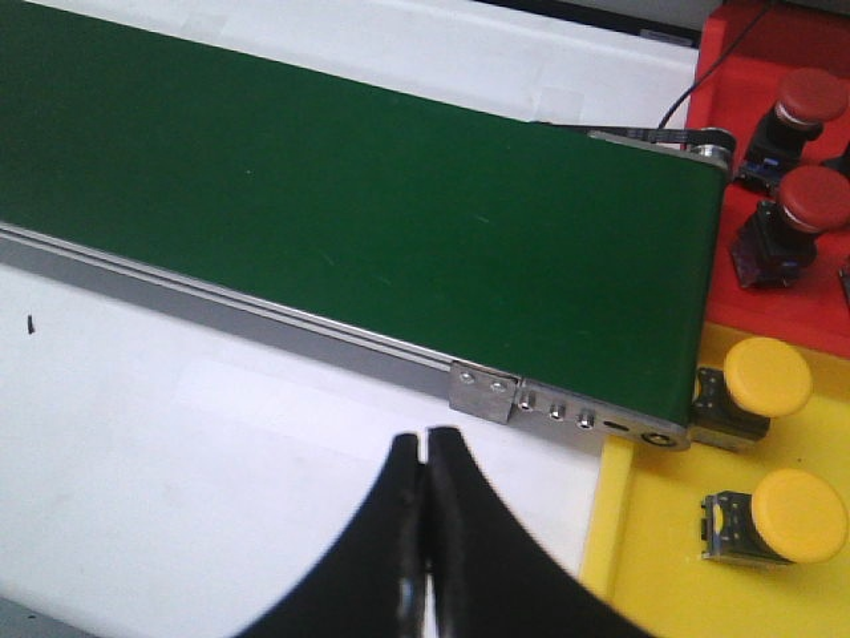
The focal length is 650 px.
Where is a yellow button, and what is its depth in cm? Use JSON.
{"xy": [798, 511], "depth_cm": 27.0}
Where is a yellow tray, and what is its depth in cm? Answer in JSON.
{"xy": [644, 565], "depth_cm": 33.3}
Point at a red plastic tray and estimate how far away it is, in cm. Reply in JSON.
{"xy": [806, 315], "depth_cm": 39.0}
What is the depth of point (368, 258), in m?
0.34
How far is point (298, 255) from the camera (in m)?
0.34
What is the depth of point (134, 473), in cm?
36.0
